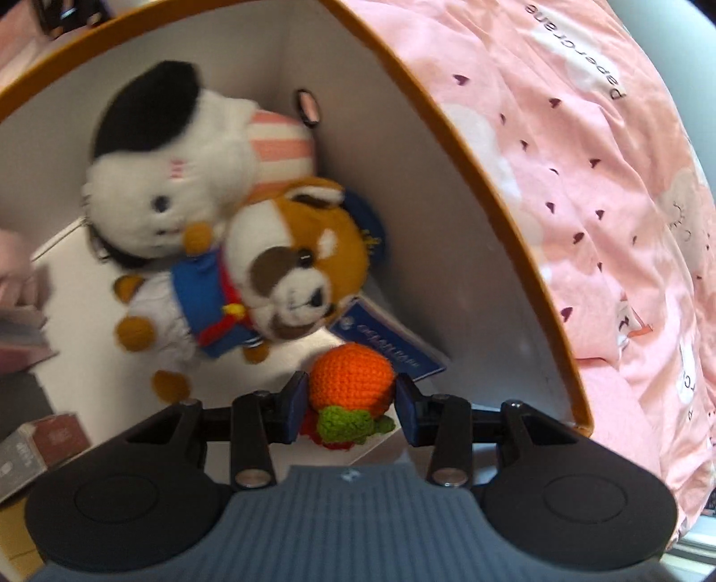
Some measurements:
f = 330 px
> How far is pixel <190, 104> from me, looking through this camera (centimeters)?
Approximately 9.2cm
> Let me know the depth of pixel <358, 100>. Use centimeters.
Approximately 11.3cm
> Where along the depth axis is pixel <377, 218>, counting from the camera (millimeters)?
Approximately 154mm
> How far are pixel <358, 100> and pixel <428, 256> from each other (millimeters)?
Approximately 70mm
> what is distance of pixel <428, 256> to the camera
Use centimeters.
Approximately 13.5cm
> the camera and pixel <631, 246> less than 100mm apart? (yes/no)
No
